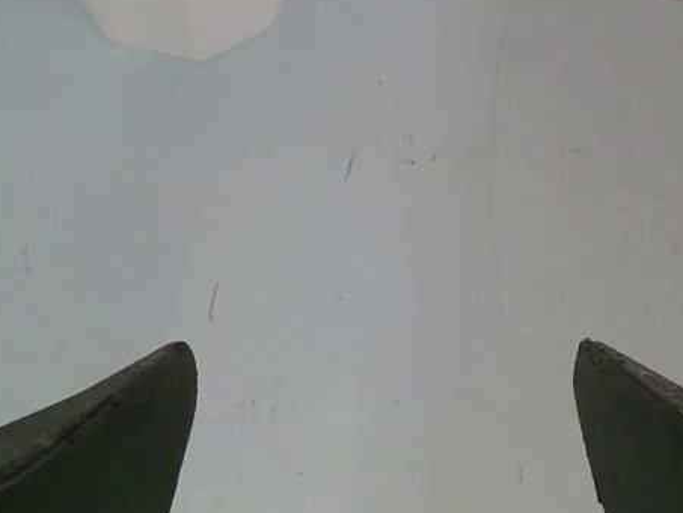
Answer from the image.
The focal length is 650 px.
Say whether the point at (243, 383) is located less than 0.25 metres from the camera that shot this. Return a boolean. False
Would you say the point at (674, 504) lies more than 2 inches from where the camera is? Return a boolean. True
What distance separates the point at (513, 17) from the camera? About 559 millimetres.
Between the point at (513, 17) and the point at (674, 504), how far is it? About 535 millimetres.
